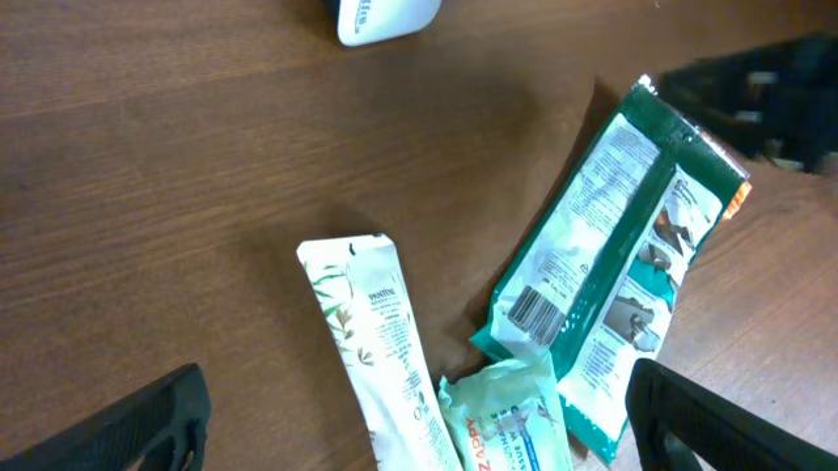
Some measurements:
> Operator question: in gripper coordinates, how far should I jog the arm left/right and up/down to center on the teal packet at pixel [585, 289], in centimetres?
To line the gripper up with the teal packet at pixel [585, 289] in its own frame, it should move 12.3 centimetres right and 10.2 centimetres down.
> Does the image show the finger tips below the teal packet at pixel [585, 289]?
Yes.
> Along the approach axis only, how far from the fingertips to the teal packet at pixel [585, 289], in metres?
The teal packet at pixel [585, 289]: 0.195 metres.
